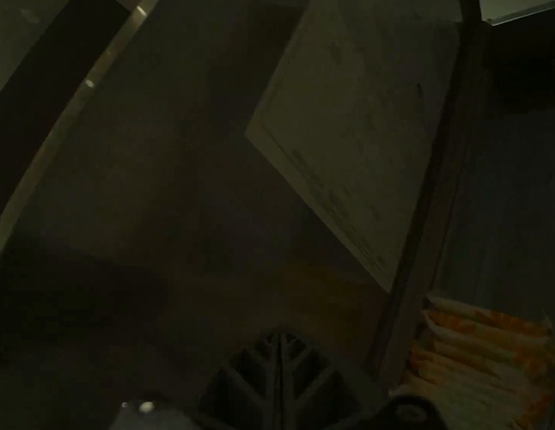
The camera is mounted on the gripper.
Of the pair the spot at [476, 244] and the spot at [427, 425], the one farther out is the spot at [476, 244].
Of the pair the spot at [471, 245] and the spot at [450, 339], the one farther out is the spot at [471, 245].
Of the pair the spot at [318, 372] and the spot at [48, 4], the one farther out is the spot at [48, 4].
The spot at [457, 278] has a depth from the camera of 0.31 m.
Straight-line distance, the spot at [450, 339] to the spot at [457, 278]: 0.06 m.
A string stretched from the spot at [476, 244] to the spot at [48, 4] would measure 2.00 m.
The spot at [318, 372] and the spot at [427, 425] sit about 0.04 m from each other.
